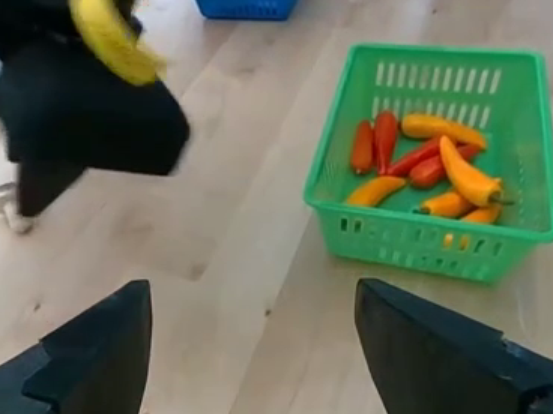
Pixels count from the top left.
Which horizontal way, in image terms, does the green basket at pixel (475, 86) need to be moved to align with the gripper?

Left

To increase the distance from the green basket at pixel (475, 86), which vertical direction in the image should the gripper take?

Down

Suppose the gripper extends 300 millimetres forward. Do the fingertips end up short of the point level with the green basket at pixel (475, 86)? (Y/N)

N

